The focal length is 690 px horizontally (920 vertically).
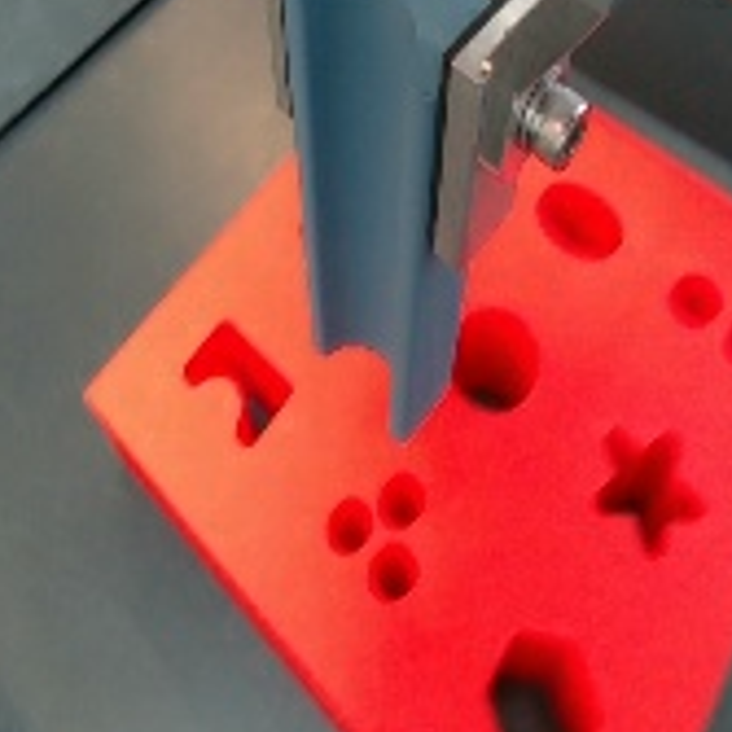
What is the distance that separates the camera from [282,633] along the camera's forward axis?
0.23 meters

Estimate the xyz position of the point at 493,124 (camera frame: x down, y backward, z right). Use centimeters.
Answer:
(-3.1, -11.4, 2.1)

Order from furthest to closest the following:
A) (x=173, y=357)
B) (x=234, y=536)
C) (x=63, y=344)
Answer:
(x=63, y=344) → (x=173, y=357) → (x=234, y=536)

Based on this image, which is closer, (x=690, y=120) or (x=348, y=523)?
(x=348, y=523)

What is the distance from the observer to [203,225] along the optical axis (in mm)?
366

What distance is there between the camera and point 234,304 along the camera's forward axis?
0.28 m

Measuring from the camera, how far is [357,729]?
0.22 meters

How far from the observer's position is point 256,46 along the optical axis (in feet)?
1.38

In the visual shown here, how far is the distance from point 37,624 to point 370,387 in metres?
0.16

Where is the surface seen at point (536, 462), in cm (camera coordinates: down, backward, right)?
(2.6, -25.2, 6.2)

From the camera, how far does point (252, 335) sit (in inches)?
10.97

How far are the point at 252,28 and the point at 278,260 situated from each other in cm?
19.0

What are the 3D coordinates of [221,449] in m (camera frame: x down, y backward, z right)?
(0.023, -0.260, -0.055)

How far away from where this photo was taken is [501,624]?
23.2 centimetres

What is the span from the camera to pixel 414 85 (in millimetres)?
121

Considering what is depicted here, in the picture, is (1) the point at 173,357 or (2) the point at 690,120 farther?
(2) the point at 690,120

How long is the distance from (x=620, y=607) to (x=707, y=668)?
28 millimetres

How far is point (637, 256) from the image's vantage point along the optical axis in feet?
0.93

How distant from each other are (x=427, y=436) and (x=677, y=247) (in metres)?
0.12

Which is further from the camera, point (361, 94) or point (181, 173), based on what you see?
point (181, 173)

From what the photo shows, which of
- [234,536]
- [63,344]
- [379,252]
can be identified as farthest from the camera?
[63,344]

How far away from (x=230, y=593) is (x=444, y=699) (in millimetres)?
102
